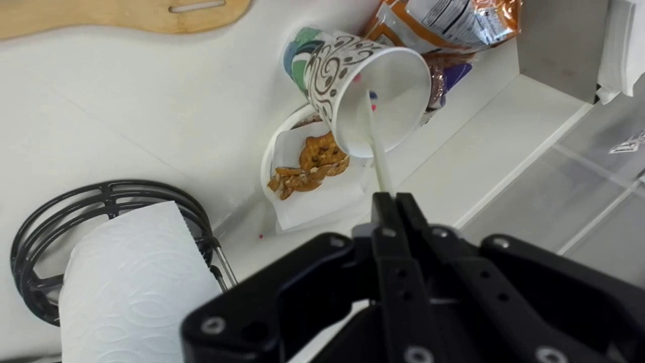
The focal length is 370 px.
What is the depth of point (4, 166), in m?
0.269
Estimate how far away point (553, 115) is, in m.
0.486
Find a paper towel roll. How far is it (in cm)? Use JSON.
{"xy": [136, 283], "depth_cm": 25.6}
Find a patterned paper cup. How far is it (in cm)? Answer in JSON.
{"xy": [328, 75], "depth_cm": 26.2}
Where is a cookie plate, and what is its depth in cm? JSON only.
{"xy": [268, 161], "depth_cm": 37.4}
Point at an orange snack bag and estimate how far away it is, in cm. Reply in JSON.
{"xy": [448, 23], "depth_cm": 32.4}
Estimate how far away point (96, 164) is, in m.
0.302
